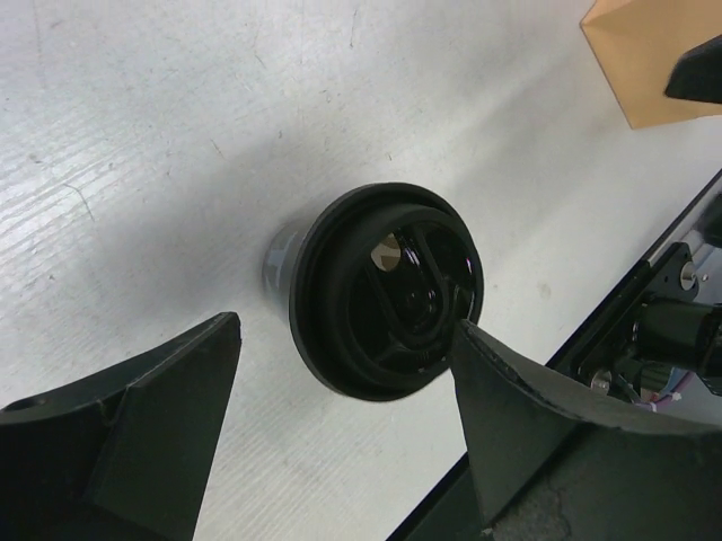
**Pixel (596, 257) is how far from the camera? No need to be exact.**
about 39 cm

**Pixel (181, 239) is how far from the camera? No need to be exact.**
about 23 cm

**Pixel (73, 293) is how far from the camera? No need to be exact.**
about 21 cm

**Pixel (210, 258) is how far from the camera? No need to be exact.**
about 23 cm

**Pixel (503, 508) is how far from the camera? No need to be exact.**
about 9 cm

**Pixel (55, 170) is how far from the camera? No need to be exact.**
about 20 cm

